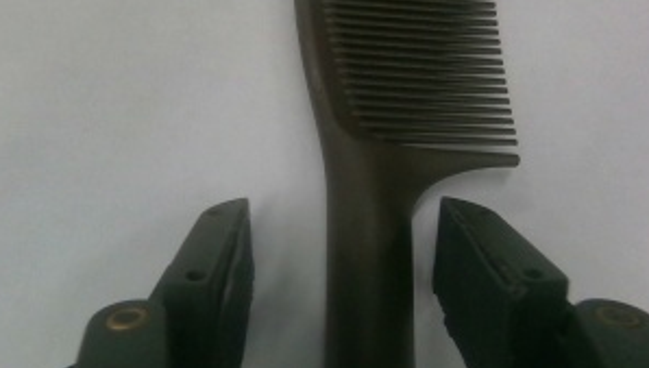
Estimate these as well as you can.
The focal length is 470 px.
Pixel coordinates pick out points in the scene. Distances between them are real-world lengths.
From the spot at pixel column 83, row 188 to the spot at pixel column 266, row 345 it is 0.06 meters.
Depth-wise, of the spot at pixel column 55, row 107 and the spot at pixel column 604, row 310, the nearer is the spot at pixel column 604, row 310.
A straight line from the spot at pixel column 604, row 310 to the spot at pixel column 408, row 190 would be 0.04 meters long.
Measured from the camera, the spot at pixel column 264, row 81 sits behind the spot at pixel column 336, row 264 by 0.03 meters.
